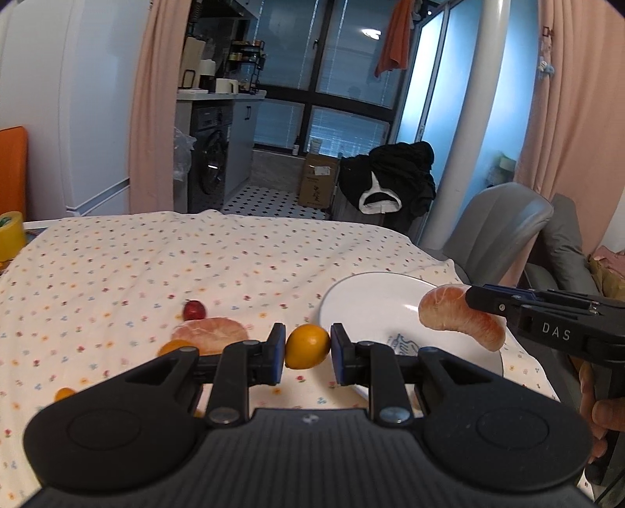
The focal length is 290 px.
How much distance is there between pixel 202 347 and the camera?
0.24m

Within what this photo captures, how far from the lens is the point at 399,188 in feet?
3.77

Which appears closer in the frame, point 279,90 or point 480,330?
point 480,330

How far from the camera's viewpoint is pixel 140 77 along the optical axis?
30.90 inches

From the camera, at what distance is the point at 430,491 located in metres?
0.04

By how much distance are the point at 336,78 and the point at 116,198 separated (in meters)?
2.25

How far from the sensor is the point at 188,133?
136.6 cm

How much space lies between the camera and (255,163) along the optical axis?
106.37 inches

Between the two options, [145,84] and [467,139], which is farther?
[467,139]

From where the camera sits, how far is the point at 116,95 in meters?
0.72

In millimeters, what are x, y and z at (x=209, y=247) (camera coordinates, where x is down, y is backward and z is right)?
(-19, -397, -142)

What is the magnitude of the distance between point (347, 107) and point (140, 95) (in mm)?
2062

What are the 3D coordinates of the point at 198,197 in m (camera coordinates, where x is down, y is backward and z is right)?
(-0.396, -1.686, -0.693)

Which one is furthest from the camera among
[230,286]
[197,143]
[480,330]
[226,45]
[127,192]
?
[226,45]

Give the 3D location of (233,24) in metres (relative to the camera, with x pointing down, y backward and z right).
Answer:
(-2.216, -1.978, -0.712)

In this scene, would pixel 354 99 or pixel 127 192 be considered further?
pixel 354 99

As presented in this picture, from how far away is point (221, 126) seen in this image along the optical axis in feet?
5.68

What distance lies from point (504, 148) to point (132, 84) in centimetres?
158.5

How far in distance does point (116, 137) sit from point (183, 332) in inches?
38.51

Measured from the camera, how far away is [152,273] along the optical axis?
312 mm

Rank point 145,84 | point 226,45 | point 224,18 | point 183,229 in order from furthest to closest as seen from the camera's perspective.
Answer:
1. point 226,45
2. point 224,18
3. point 145,84
4. point 183,229

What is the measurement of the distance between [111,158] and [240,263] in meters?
0.87

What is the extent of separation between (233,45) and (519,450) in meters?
3.02
